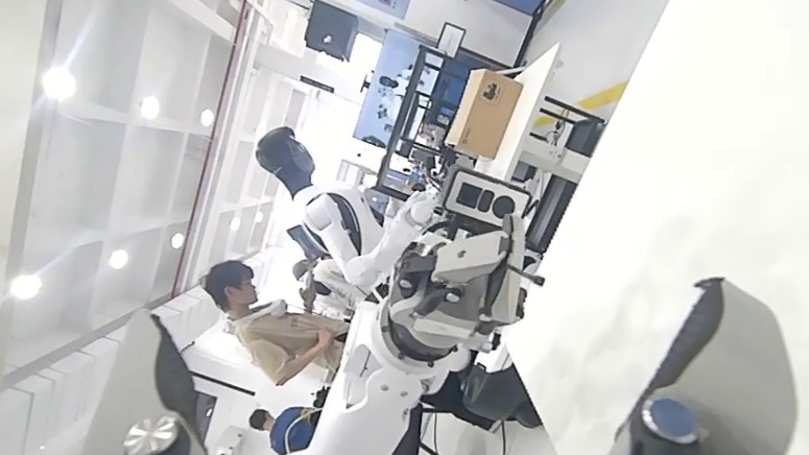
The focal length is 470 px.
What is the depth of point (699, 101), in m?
0.391
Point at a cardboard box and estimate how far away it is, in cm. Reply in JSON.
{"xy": [490, 94], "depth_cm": 186.7}
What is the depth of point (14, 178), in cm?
311.8
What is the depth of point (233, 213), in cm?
542.9
